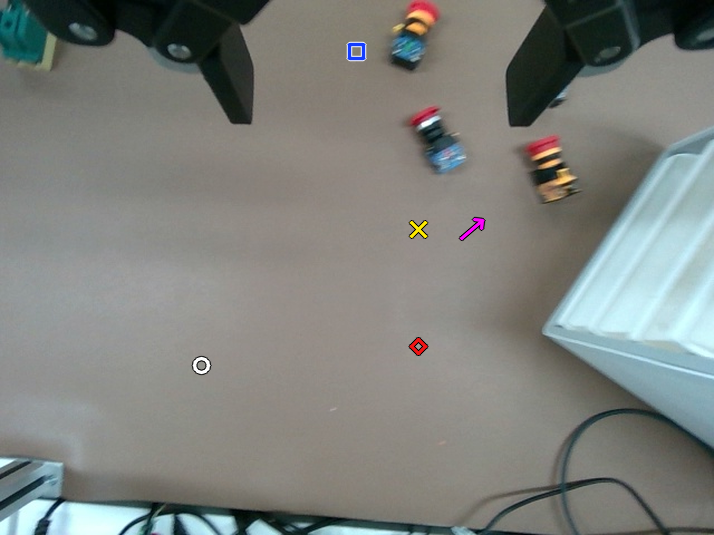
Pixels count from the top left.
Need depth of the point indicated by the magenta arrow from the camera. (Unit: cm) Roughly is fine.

Approx. 54 cm.

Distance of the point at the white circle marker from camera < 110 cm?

Yes.

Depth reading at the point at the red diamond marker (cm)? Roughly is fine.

Approx. 53 cm.

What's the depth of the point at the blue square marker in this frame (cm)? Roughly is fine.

Approx. 55 cm.

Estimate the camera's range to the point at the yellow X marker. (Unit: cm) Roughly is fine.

Approx. 54 cm.

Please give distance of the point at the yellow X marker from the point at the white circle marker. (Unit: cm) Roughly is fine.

Approx. 32 cm.

